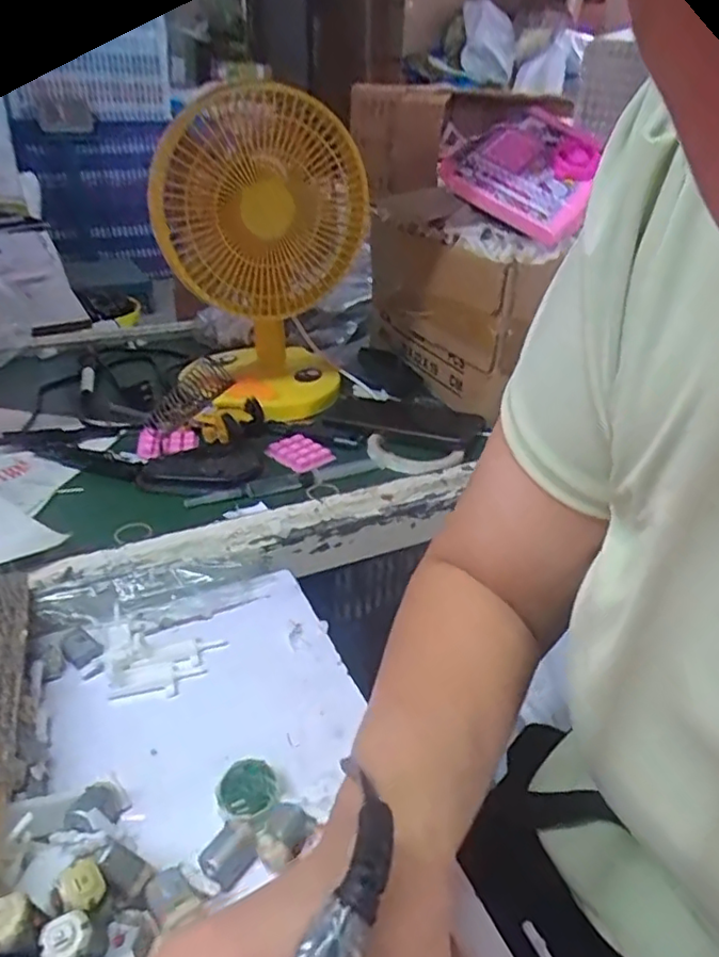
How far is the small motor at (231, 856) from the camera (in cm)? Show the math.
Edges: (251, 828), (208, 879)
Real size ≈ 3.3 cm
Size in the image = √((251 − 208)² + (879 − 828)²) = 67 px
Focal length ≈ 660 px
Depth = focal length × real size ÷ size in the image = 660 × 3.3 ÷ 67 = 32.5 cm
